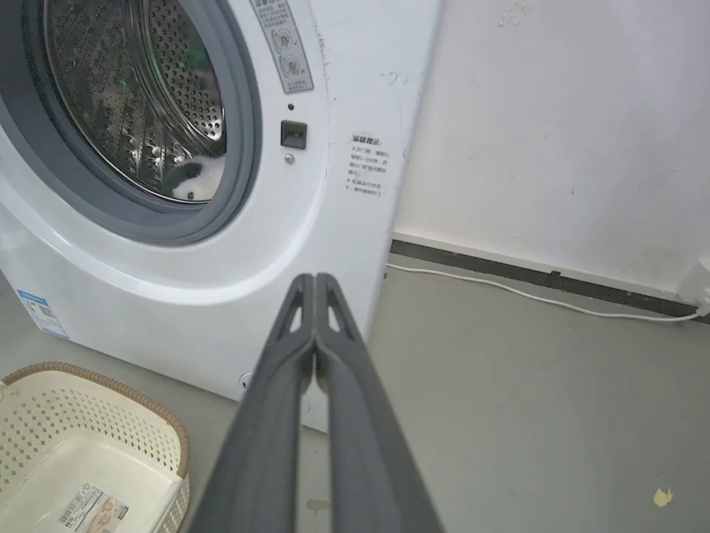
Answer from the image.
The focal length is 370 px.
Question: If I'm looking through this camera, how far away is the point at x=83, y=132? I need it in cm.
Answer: 47.0 cm

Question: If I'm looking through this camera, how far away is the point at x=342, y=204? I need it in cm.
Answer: 33.0 cm

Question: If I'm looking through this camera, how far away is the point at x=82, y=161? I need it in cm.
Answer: 46.8 cm

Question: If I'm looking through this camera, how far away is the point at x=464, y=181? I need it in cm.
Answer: 89.3 cm

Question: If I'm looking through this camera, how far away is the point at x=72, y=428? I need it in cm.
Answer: 50.1 cm

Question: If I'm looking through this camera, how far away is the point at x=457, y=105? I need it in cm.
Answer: 81.2 cm

